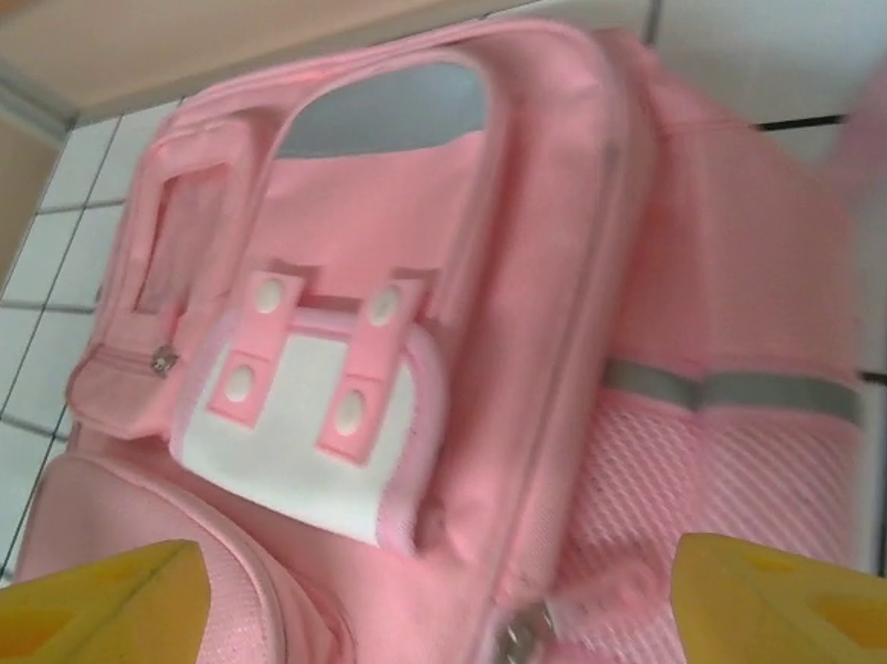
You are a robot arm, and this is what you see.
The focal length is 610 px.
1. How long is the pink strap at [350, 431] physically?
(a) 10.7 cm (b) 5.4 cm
(b) 5.4 cm
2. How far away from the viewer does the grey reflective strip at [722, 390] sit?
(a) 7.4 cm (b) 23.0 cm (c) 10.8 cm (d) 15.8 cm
(d) 15.8 cm
